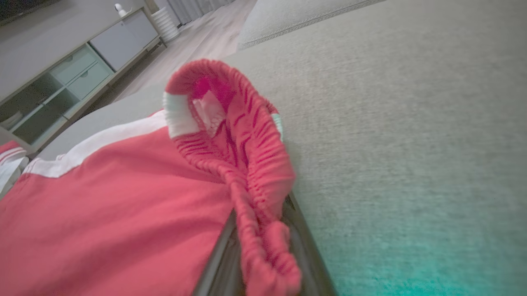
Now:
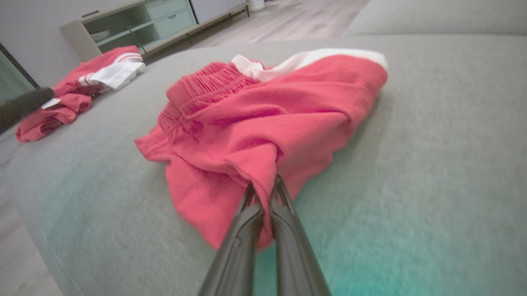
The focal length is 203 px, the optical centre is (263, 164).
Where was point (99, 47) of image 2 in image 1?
[14, 132]
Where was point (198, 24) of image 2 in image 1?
[116, 72]
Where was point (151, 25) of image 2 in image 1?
[64, 91]
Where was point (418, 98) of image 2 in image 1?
hidden
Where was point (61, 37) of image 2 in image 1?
out of view
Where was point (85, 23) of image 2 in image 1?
out of view
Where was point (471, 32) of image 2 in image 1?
[344, 8]
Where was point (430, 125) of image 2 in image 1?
hidden
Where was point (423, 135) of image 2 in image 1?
hidden
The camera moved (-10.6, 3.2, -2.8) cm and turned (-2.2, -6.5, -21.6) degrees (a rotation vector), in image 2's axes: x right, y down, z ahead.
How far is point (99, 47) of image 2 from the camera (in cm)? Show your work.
Same point in image 1: (14, 132)
Lens distortion: too large to triangulate
Depth by eye ≈ 151.3 cm
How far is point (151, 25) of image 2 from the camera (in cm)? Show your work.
Same point in image 1: (64, 91)
Lens distortion: too large to triangulate
Depth by eye ≈ 172.2 cm
